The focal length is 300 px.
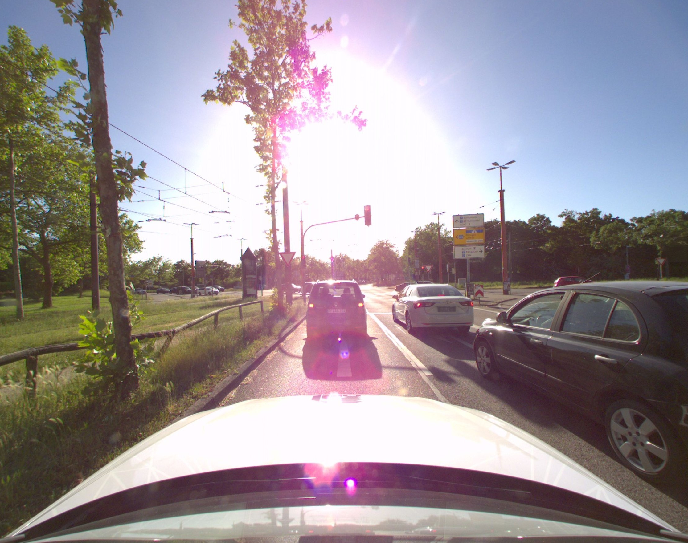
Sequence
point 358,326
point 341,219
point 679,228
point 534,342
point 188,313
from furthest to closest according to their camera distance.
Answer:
1. point 679,228
2. point 341,219
3. point 188,313
4. point 358,326
5. point 534,342

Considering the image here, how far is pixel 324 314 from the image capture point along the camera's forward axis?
26.7 feet

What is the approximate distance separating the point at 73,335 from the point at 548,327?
1143cm

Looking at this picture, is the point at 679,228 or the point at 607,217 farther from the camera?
the point at 607,217

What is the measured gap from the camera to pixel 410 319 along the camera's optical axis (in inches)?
343

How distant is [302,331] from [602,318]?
25.0 ft

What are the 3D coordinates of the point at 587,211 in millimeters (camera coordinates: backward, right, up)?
(-65415, 50851, 12259)

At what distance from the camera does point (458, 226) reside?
2270 centimetres

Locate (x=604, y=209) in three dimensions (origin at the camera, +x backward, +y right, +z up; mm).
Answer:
(-63246, 52374, 12248)

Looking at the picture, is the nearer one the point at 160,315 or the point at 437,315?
the point at 437,315

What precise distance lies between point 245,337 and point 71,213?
72.9ft

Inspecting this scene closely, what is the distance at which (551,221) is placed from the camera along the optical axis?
6722cm

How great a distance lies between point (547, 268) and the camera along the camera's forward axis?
6365 cm

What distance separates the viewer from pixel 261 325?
888cm

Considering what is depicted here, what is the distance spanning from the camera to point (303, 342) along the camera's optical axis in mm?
7769

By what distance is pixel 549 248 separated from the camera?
7046 centimetres

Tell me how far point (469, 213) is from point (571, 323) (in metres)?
21.1

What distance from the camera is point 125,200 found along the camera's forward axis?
3753 mm

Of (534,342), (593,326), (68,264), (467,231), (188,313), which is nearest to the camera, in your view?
(593,326)

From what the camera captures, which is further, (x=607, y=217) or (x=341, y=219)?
(x=607, y=217)

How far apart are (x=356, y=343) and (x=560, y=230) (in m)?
75.5

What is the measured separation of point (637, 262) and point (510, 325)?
244ft

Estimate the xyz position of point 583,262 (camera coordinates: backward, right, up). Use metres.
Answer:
(-61.75, 47.36, 1.74)
